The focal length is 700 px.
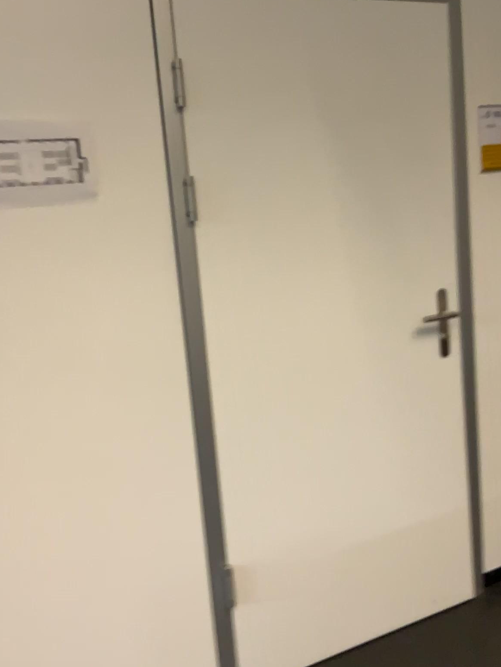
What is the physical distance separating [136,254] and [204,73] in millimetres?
525

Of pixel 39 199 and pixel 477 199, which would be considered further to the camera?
pixel 477 199

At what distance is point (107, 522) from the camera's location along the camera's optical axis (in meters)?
1.90

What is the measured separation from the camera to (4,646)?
181 centimetres

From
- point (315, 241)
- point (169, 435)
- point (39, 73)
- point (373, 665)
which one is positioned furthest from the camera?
point (373, 665)

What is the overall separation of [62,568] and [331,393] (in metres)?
0.93

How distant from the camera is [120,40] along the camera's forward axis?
1753 millimetres

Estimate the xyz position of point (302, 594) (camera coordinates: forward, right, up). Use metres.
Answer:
(2.23, 0.16, -0.82)

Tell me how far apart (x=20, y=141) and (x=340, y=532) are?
4.99 feet

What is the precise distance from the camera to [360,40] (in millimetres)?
2087

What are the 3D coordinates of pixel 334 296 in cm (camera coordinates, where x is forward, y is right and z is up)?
(216, 26, 11)

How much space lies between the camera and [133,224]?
1.83 meters

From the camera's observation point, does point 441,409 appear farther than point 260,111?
Yes

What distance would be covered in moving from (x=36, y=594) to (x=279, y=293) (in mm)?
1056

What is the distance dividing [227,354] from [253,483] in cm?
41

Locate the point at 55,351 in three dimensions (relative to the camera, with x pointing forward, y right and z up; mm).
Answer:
(1776, -498, -46)

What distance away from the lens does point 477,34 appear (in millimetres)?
2294

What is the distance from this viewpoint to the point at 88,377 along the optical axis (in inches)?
71.8

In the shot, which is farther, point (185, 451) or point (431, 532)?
point (431, 532)

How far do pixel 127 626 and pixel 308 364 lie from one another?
2.99ft

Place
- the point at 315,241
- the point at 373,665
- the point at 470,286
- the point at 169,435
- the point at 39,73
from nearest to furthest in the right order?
1. the point at 39,73
2. the point at 169,435
3. the point at 315,241
4. the point at 373,665
5. the point at 470,286

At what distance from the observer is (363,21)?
6.84 feet

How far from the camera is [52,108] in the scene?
1.70m
